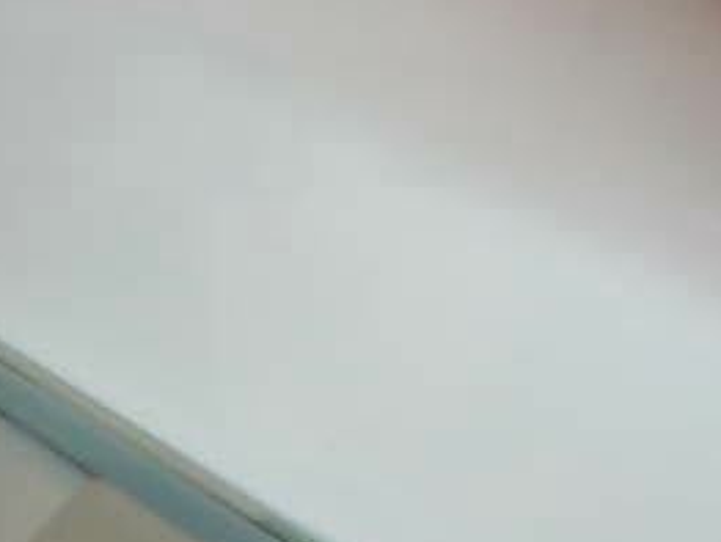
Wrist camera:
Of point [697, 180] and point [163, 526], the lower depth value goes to point [163, 526].
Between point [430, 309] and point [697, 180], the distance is 4.1 centimeters.
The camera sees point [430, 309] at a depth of 17.8 centimeters.
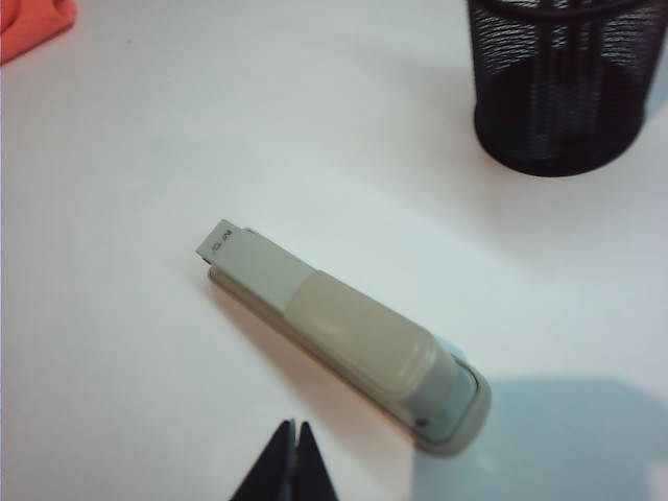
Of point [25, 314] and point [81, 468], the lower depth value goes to point [81, 468].
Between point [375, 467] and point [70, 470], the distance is 16.2 centimeters.
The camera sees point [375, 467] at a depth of 20.1 centimeters.
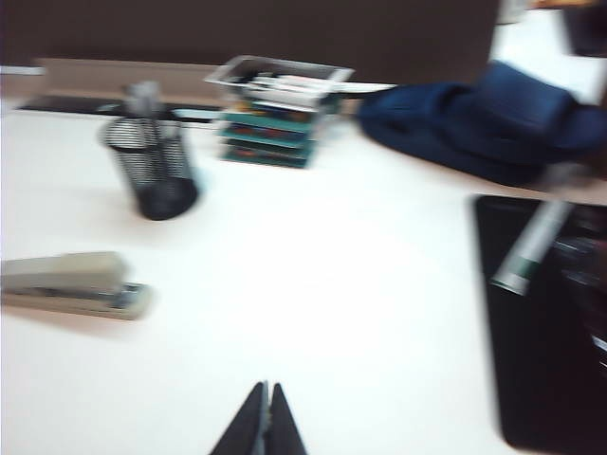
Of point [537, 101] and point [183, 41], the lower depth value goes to point [537, 101].
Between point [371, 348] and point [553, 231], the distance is 23.7 centimeters.
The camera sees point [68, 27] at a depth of 77.4 centimeters.
